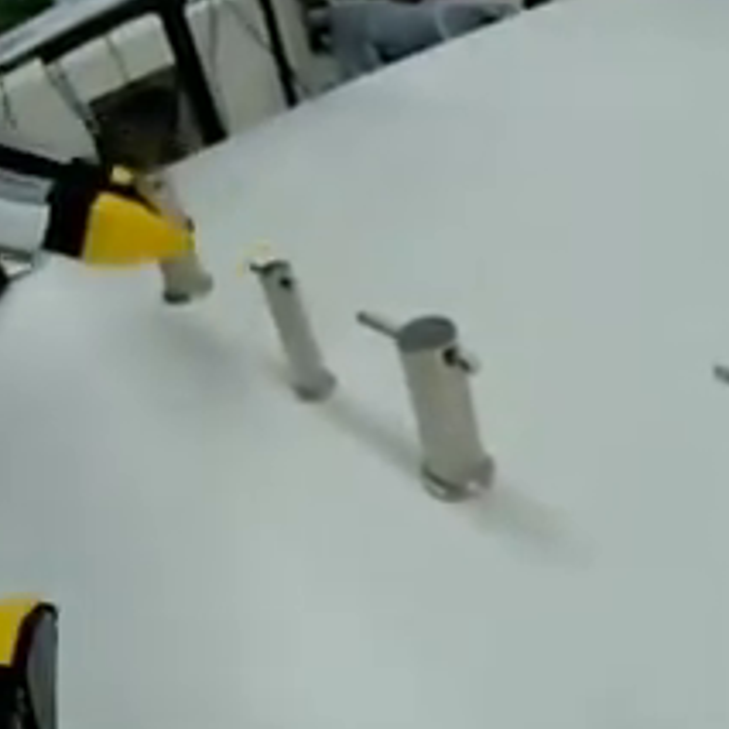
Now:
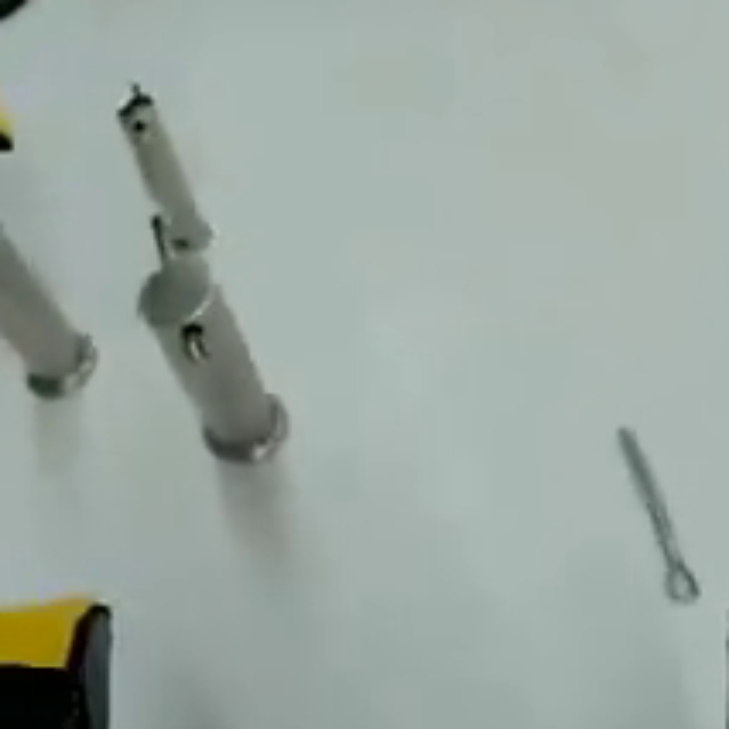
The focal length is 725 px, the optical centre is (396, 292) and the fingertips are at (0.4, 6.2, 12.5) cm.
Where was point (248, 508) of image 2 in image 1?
[497, 521]
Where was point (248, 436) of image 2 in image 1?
[466, 470]
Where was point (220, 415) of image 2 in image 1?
[444, 454]
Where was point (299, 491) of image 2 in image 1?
[531, 498]
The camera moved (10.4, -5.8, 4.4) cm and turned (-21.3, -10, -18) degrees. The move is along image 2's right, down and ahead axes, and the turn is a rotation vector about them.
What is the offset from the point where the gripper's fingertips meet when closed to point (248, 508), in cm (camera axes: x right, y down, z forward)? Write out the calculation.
Same point in image 1: (497, 521)
Lens distortion: small
Corrected for the turn = (497, 521) rotated by (21.3, 10, 18) degrees = (587, 290)
Shift in x = 587 - 248 = 339 px
Pixels from centre = 587 - 396 = 191 px
Depth = (focal length * move right - pixels from centre * move ahead) / shift = (725 * 10.4 - 191 * 4.4) / 339 = (7540 - 840.4) / 339 = 6699.6 / 339 = 19.8 cm
Right of the camera ≈ -4.2 cm
Down from the camera ≈ 6.2 cm
From the fingertips = (right, down, depth) - fingertips = (-4.2, 6.2, 19.8) - (0.4, 6.2, 12.5) = (-4.6, 0.0, 7.3) cm
Between the fingers? no
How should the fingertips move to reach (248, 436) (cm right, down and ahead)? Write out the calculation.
Same point in image 1: (466, 470)
Lens distortion: small
Corrected for the turn = (466, 470) rotated by (21.3, 10, 18) degrees = (576, 234)
Shift in x = 576 - 248 = 328 px
Pixels from centre = 576 - 396 = 180 px
Depth = (focal length * move right - pixels from centre * move ahead) / shift = (725 * 10.4 - 180 * 4.4) / 328 = (7540 - 792) / 328 = 6748 / 328 = 20.6 cm
Right of the camera = (x - centre x) * depth / focal length = (248 - 396) * 20.6 / 725 = -4.2 cm
Down from the camera = (y - centre y) * depth / focal length = (436 - 292) * 20.6 / 725 = 4.1 cm
From the fingertips = (right, down, depth) - fingertips = (-4.2, 4.1, 20.6) - (0.4, 6.2, 12.5) = (-4.6, -2.1, 8.1) cm
Between the fingers? no
